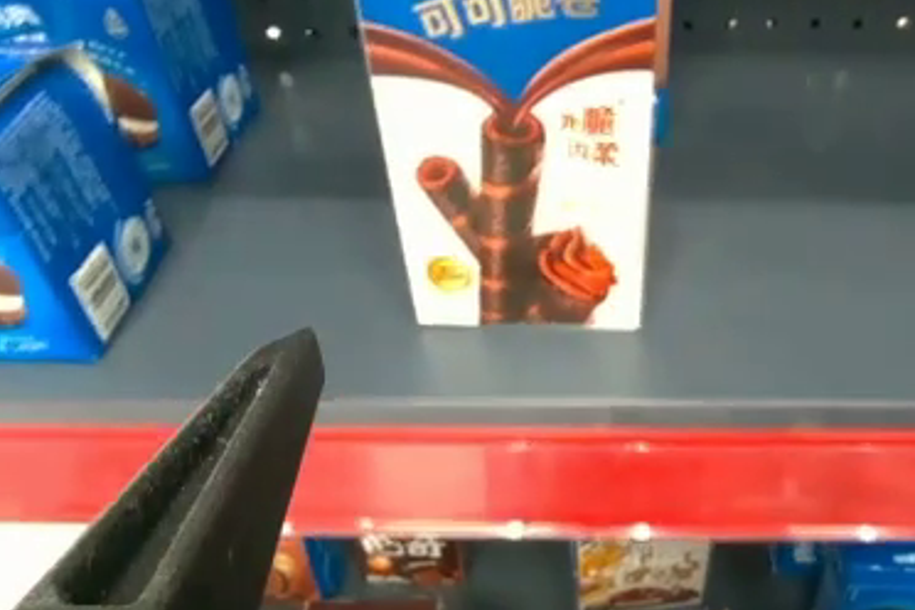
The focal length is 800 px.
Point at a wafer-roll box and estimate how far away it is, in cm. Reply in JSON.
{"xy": [507, 33], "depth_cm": 21.4}
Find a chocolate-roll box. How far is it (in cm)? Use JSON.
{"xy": [131, 3], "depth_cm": 30.5}
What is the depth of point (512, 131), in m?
0.234
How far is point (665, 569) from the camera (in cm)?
59.7
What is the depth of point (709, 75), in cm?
40.5
